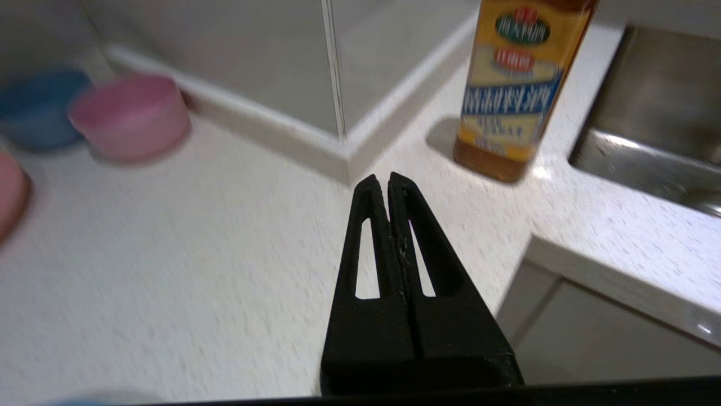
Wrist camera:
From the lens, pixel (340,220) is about 33.4cm away.
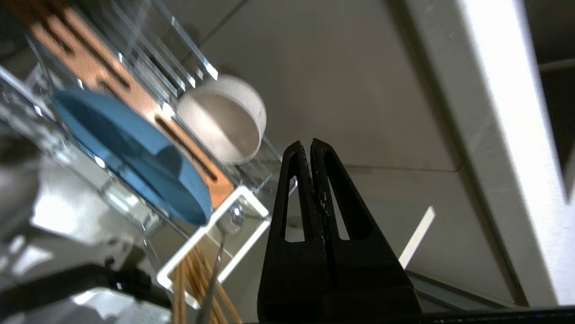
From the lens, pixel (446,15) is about 24.7cm away.
